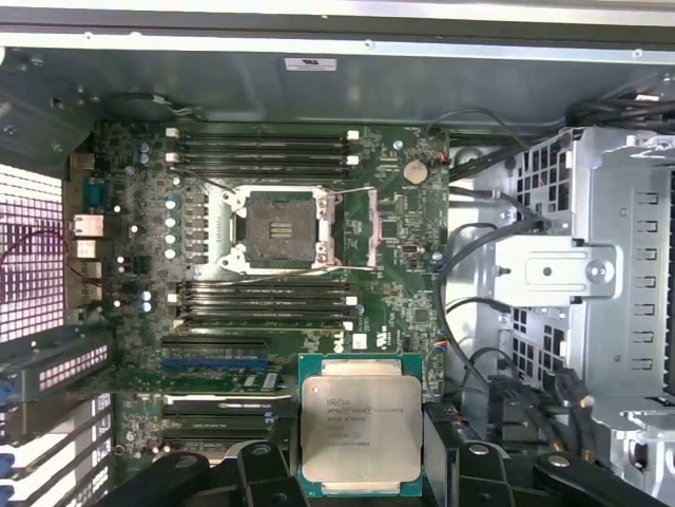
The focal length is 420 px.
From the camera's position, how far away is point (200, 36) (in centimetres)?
20.6

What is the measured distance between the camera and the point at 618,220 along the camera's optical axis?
28.2 centimetres

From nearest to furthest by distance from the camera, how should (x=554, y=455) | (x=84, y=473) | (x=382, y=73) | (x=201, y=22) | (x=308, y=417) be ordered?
(x=554, y=455) → (x=308, y=417) → (x=201, y=22) → (x=382, y=73) → (x=84, y=473)

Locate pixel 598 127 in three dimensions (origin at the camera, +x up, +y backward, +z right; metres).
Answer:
(0.089, -0.281, 0.178)

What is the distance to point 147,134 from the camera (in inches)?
13.97

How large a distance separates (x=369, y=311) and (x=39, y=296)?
25.0 centimetres

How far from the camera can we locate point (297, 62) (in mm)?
243

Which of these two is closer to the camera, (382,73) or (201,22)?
(201,22)

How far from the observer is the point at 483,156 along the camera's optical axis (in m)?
0.369

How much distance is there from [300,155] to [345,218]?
66mm

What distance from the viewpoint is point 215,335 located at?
0.361 meters

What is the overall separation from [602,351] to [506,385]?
6.8 cm

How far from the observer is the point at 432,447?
0.129 metres

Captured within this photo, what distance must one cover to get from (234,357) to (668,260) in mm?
337

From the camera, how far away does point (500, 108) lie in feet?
1.024

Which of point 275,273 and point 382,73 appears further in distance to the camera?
point 275,273

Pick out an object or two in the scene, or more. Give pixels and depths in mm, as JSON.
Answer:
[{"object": "cpu", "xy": [360, 423], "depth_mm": 145}, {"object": "green motherboard", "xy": [406, 296], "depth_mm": 364}, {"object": "open socket", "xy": [281, 226], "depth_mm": 357}]

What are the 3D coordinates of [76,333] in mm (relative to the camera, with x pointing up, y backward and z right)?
(-59, -328, -207)
